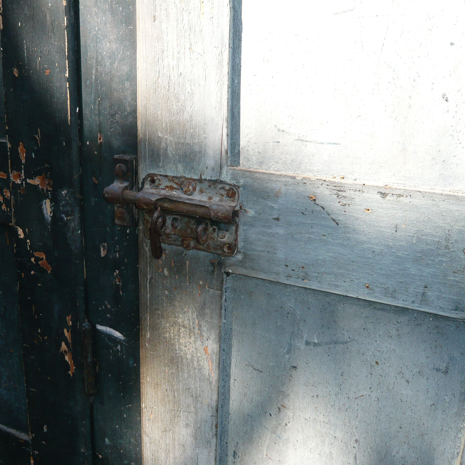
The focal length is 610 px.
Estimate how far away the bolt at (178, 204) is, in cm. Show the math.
Endpoints: (103, 197), (238, 223)
Real size: about 12.7 cm
Apparent size = sqrt((238 - 103)^2 + (223 - 197)^2) = 137 px
Depth = focal length * real size / apparent size = 610 * 12.7 / 137 = 56.5 cm
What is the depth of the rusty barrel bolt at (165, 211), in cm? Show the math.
Endpoints: (103, 193), (238, 231)
Real size: about 13.0 cm
Apparent size = sqrt((238 - 103)^2 + (231 - 193)^2) = 140 px
Depth = focal length * real size / apparent size = 610 * 13.0 / 140 = 56.6 cm
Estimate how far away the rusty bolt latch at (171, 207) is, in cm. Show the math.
Endpoints: (103, 194), (238, 232)
Real size: about 13.0 cm
Apparent size = sqrt((238 - 103)^2 + (232 - 194)^2) = 140 px
Depth = focal length * real size / apparent size = 610 * 13.0 / 140 = 56.6 cm
